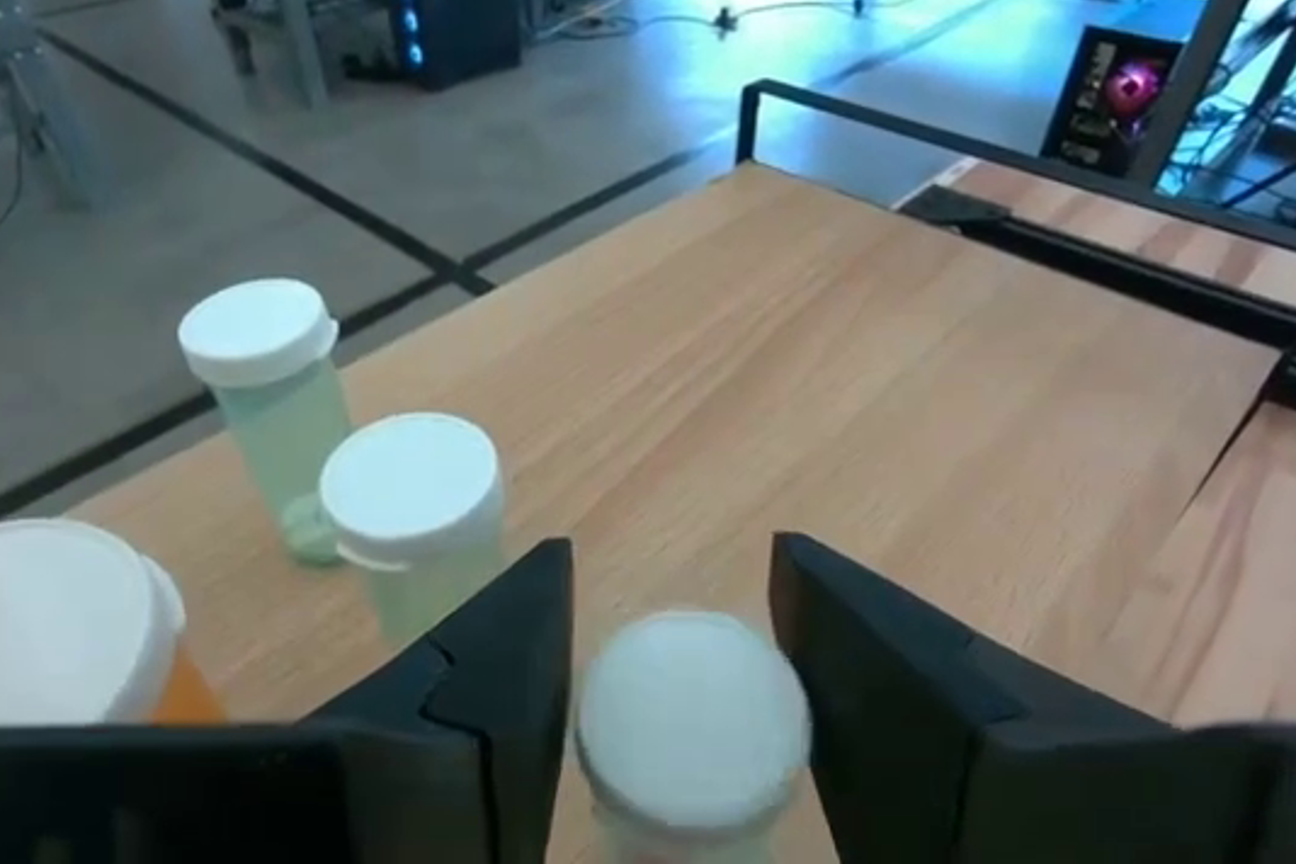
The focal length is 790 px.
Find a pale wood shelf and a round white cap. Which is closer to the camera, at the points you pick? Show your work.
Pale wood shelf: at (979, 355), depth ≈ 23.1 cm
Round white cap: at (692, 714), depth ≈ 8.1 cm
Compare the depths: 8.1 < 23.1
Answer: round white cap
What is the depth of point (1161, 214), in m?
0.579
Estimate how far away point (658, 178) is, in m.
2.436
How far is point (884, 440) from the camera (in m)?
0.206
